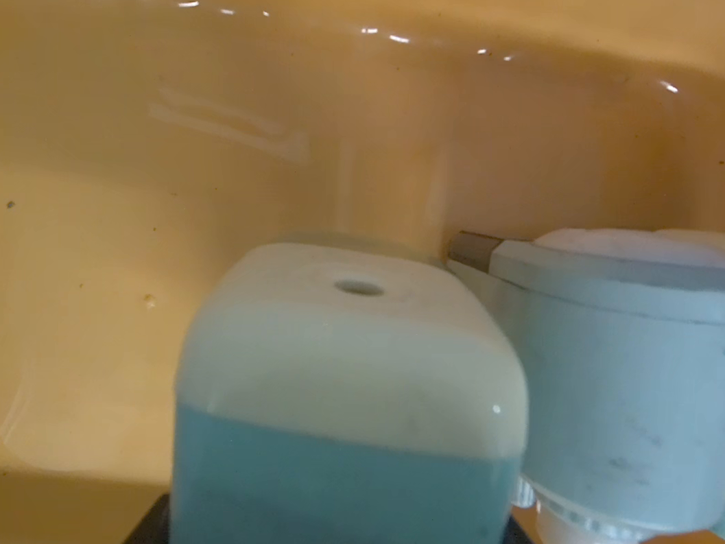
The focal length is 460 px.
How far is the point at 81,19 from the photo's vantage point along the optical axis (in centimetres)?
14.7

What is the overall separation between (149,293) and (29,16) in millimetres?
100

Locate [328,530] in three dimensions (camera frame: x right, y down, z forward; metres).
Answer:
(-0.005, 0.033, 0.065)

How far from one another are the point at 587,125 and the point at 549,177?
0.02 metres

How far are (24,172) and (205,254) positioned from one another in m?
0.07

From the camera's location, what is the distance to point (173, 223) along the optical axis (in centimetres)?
16.5

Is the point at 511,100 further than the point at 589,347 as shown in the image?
Yes

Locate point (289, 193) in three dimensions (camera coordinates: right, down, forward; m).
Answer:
(-0.028, -0.028, 0.172)

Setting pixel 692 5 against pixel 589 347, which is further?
pixel 692 5

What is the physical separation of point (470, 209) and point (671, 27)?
0.09m

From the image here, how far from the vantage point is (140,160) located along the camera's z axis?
0.16 meters

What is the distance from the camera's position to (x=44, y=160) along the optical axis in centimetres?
15.2

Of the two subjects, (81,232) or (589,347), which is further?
(81,232)

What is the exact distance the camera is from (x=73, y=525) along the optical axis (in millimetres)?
176

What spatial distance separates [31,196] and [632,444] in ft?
0.64

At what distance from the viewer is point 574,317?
0.393 feet

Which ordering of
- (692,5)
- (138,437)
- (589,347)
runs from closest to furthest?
(589,347) → (692,5) → (138,437)

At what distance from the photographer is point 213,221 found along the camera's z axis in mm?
168

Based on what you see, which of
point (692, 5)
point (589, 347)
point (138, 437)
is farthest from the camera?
point (138, 437)

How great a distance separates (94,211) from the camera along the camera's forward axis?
0.519 feet

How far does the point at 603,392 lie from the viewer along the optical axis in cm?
11.8

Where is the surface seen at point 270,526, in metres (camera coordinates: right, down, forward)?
(-0.013, 0.033, 0.065)

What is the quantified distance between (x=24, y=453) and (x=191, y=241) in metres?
0.10
